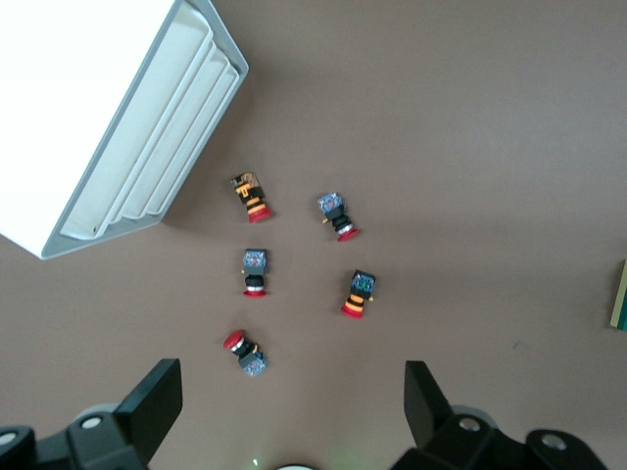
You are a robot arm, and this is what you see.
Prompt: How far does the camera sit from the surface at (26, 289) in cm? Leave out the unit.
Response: 63.9

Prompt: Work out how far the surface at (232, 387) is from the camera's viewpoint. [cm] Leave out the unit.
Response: 67.5

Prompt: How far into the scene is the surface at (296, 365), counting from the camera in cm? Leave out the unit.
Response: 66.9

